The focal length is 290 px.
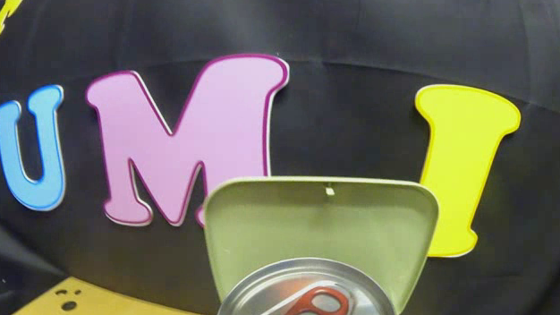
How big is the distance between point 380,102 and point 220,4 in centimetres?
27.9

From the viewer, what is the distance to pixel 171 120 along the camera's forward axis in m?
0.411

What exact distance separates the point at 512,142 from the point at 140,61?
0.578 meters

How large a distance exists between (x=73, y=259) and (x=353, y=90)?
81.6 centimetres

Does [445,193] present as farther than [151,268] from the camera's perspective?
No

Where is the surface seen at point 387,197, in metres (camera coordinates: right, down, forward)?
(0.080, 0.032, 0.202)

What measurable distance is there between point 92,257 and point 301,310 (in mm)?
727

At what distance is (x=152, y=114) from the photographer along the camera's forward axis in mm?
411

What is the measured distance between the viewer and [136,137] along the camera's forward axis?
426mm

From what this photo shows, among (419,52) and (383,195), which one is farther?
(419,52)

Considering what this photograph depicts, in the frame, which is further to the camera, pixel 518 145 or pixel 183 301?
pixel 183 301

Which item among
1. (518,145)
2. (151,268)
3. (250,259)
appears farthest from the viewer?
(151,268)

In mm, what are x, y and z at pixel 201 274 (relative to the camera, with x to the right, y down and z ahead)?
(-161, 253, 512)

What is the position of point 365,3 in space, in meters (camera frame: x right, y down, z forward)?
(0.105, -0.245, 0.329)

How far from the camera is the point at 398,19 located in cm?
32.5

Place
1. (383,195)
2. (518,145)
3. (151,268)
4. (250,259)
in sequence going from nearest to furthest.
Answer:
1. (383,195)
2. (250,259)
3. (518,145)
4. (151,268)

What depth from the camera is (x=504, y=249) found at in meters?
0.371

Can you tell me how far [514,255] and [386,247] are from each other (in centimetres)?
38.5

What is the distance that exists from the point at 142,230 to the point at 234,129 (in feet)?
0.958

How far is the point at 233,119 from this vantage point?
0.397 metres

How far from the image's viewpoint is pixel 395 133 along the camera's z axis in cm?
36.3

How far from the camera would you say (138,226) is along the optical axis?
1.600ft

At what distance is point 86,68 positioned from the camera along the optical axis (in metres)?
0.409
